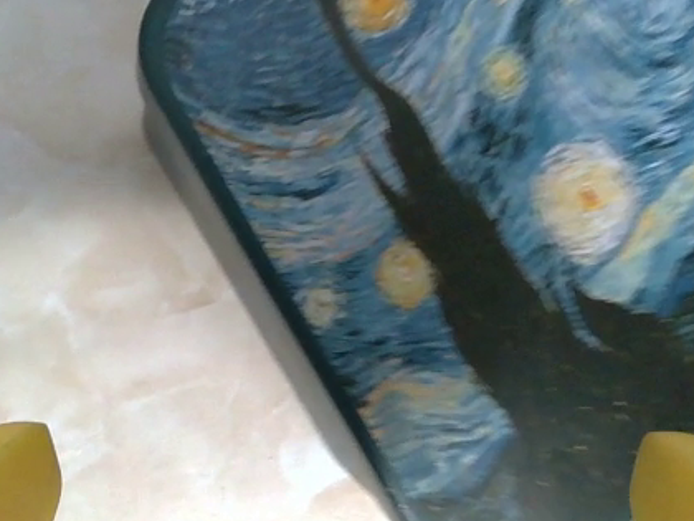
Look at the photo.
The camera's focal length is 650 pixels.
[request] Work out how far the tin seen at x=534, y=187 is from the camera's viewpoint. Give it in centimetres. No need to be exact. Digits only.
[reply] 12
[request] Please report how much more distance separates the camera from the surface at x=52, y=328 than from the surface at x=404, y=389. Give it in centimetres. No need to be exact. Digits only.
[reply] 5
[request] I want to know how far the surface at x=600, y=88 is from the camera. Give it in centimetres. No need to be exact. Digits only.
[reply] 12
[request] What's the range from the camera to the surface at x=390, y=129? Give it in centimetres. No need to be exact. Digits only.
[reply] 11
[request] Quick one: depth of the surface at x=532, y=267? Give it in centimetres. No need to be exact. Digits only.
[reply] 12
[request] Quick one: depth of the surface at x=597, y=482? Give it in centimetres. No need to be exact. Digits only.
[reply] 13
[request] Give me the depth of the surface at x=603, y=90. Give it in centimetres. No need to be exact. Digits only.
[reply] 12
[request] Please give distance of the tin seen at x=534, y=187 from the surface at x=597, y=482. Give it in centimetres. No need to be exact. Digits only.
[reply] 6
